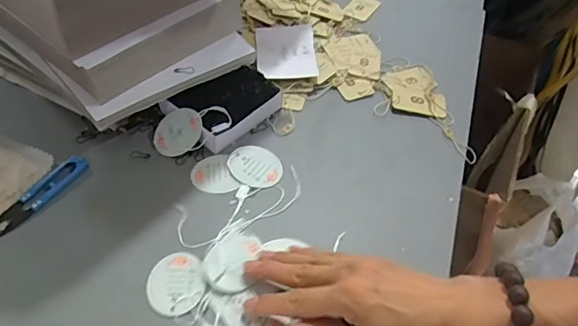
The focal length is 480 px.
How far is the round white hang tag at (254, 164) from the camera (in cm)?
50.2
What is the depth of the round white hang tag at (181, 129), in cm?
51.3
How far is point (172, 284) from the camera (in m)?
0.411
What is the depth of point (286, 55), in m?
0.603
